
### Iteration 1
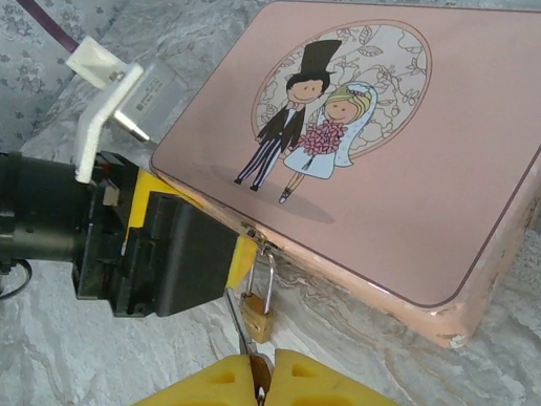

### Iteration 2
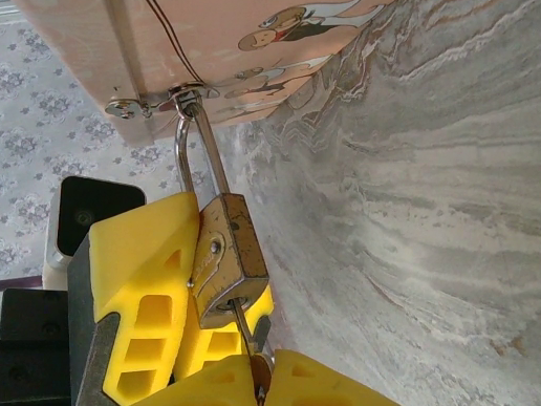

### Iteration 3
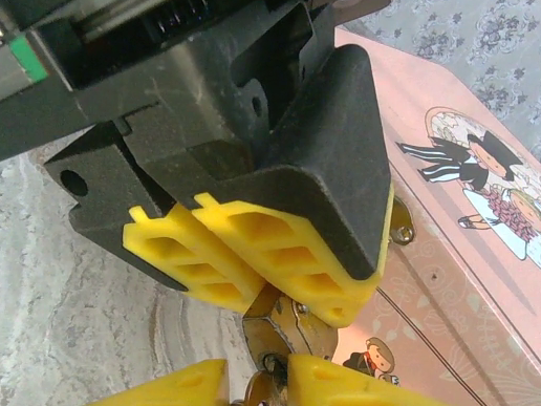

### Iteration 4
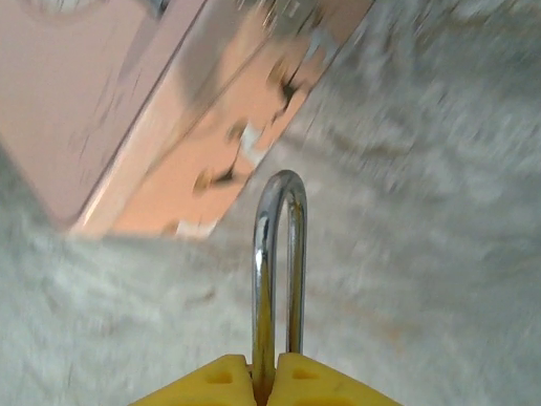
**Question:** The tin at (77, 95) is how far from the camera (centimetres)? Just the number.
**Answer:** 16.5

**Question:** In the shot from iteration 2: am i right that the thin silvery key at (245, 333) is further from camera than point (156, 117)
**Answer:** No.

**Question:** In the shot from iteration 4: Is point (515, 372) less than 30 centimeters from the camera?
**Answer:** Yes.

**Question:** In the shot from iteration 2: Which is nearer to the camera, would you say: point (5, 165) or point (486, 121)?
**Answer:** point (486, 121)

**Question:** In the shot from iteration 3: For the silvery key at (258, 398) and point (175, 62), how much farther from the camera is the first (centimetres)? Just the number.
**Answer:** 4.2

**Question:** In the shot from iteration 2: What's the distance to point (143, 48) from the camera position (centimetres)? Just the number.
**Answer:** 9.7

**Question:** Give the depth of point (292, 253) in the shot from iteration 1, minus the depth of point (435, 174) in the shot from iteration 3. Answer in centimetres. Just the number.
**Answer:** 6.3

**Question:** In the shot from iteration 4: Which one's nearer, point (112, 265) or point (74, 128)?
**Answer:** point (74, 128)

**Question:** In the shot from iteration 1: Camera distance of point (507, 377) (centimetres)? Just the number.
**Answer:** 22.4

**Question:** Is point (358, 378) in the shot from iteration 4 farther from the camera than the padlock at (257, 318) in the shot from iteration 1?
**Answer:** No.

